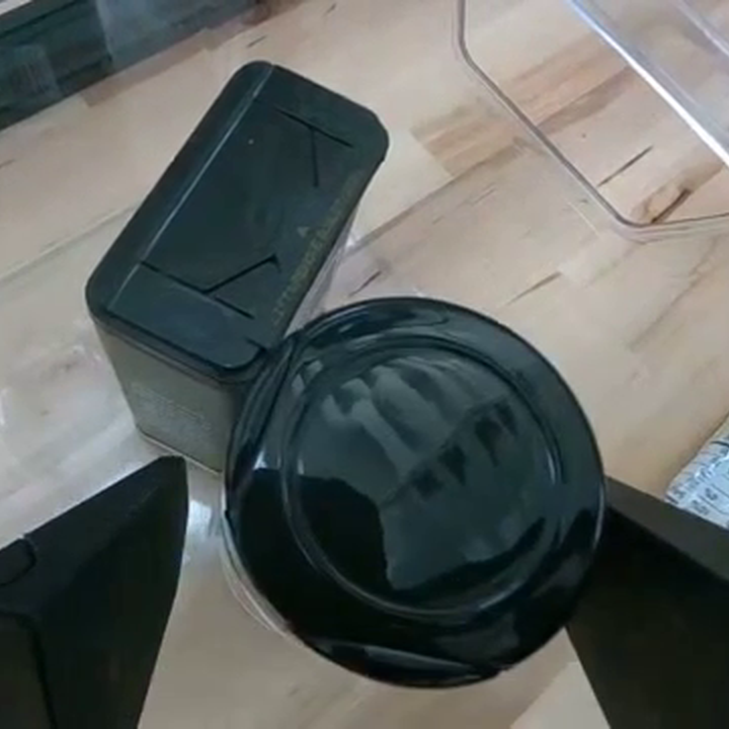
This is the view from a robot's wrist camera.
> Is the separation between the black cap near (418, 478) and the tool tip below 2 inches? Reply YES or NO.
YES.
